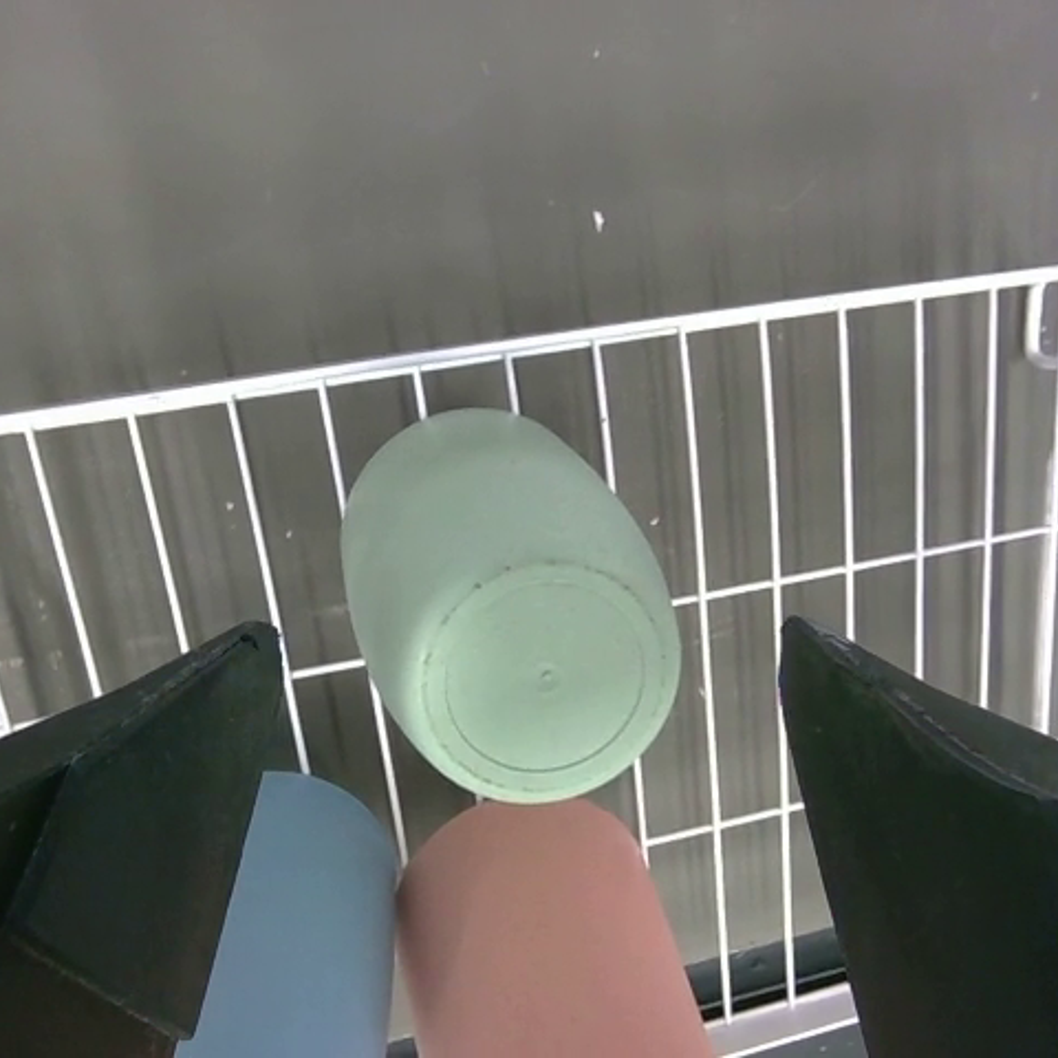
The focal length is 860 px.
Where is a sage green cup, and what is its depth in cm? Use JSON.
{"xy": [512, 611], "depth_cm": 15.5}
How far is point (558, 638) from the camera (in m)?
0.156
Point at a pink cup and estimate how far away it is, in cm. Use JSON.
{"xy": [536, 946], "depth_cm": 21.9}
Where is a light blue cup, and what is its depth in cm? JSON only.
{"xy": [300, 979], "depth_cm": 19.1}
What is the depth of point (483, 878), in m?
0.246
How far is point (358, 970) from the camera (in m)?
0.209
